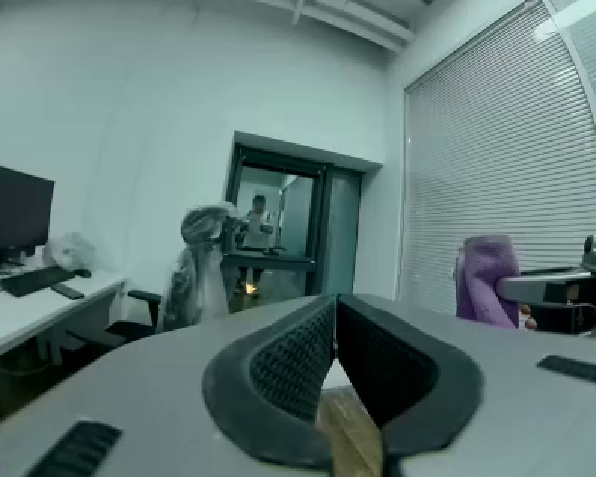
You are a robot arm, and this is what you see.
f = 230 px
Prompt: How far off is the surface at (406, 272) from whoever took this picture, in meters? Format: JSON
Response: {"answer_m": 1.45}

Prompt: I'd like the distance from the camera to the surface at (298, 172). Measure in meters. Format: JSON
Response: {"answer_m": 1.83}

Prompt: From where this photo was taken, how far away is the surface at (396, 67), in meters? Format: JSON
Response: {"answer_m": 1.46}

Prompt: I'd like the distance from the camera to the surface at (424, 264). Measure in meters. Format: JSON
Response: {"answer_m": 1.30}

Prompt: distance camera the surface at (261, 252)
Measure in meters. Format: JSON
Response: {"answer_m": 1.87}

Prompt: What's the depth of the surface at (169, 47) in this frame, in meters? Format: JSON
Response: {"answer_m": 1.26}

Prompt: Checking: how far is the surface at (512, 267) from my camera right now, in meters? Format: JSON
Response: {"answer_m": 0.19}

